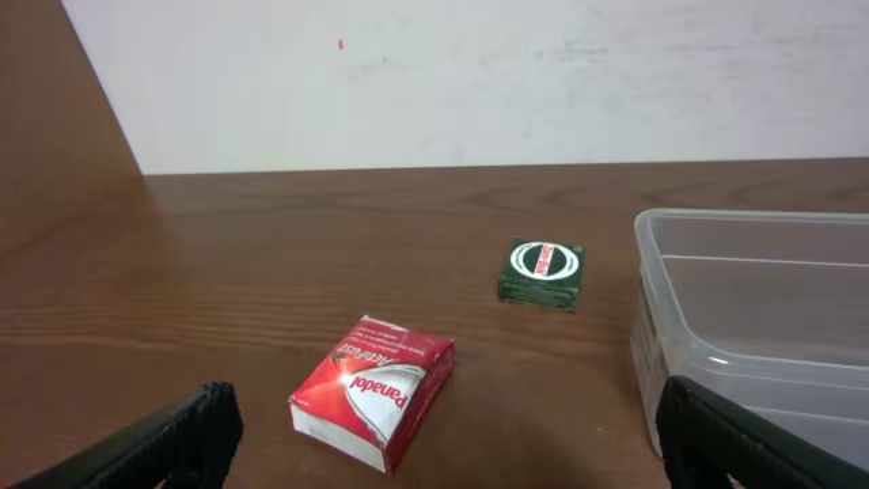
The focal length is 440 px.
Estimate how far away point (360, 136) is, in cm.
61.3
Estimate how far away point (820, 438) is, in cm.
20.9
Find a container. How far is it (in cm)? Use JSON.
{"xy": [752, 323], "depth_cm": 32.1}
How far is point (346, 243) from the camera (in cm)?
47.2
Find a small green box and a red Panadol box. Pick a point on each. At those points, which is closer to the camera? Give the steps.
Small green box: pixel (541, 276), depth ≈ 35.2 cm
Red Panadol box: pixel (360, 402), depth ≈ 25.2 cm
Compare the depths: 25.2 < 35.2
Closer to the camera: red Panadol box
